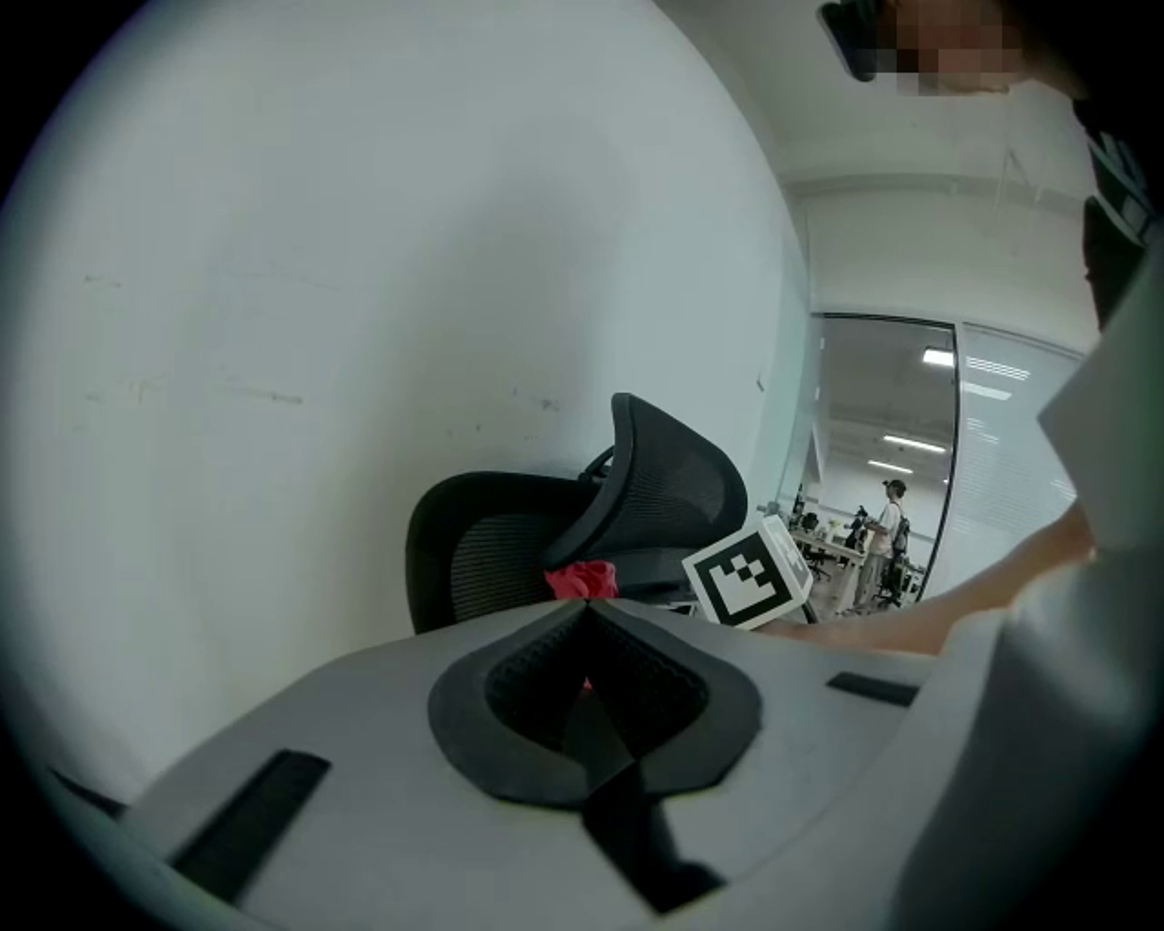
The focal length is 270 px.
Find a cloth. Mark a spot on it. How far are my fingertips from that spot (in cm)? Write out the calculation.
Where the fingertips would meet: at (601, 590), depth ≈ 11.0 cm
Cloth: at (584, 579), depth ≈ 24.5 cm
Ahead = object depth − fingertip depth = 24.5 − 11.0 = 13.5 cm
Right of the fingertips ≈ -0.6 cm
Down from the fingertips ≈ 5.4 cm
Straight-line distance = √(ahead² + right² + down²) = √(13.5² + (-0.6)² + 5.4²) = 14.6 cm
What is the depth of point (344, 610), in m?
0.22
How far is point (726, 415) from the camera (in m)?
0.69
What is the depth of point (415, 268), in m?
0.21
